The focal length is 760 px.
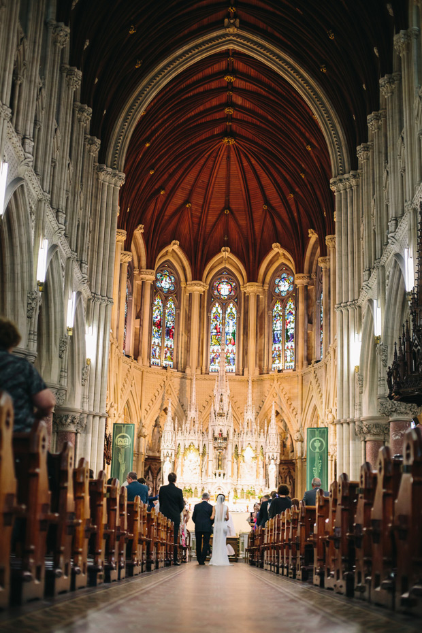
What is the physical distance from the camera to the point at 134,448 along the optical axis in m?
35.2

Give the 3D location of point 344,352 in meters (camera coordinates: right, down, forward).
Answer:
(4.54, 1.22, 25.78)

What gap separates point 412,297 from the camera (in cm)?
1371

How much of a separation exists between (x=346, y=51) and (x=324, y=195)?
8610mm

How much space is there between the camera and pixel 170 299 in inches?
1537

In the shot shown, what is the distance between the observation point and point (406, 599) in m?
5.37

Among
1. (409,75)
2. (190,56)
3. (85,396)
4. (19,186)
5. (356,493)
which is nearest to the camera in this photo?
(356,493)

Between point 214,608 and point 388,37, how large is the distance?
63.9ft

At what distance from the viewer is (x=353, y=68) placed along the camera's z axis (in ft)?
82.6

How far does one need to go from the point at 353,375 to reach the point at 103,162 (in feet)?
37.6

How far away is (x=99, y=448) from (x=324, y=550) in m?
16.0

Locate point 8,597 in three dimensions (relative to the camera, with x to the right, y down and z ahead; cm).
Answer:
(-132, 183, 491)

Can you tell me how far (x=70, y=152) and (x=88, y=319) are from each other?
5.70 m

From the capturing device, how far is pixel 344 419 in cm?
2494

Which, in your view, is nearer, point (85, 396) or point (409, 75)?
point (409, 75)

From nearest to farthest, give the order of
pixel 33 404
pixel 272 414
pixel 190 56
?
pixel 33 404 → pixel 190 56 → pixel 272 414

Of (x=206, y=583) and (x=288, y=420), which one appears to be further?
(x=288, y=420)

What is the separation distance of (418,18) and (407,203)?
475 centimetres

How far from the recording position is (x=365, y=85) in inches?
934

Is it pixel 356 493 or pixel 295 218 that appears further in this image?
pixel 295 218

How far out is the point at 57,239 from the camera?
19406 millimetres

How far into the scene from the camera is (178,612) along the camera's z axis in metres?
5.60

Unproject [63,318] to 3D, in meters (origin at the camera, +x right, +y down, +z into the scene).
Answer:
(-4.00, 0.05, 20.52)
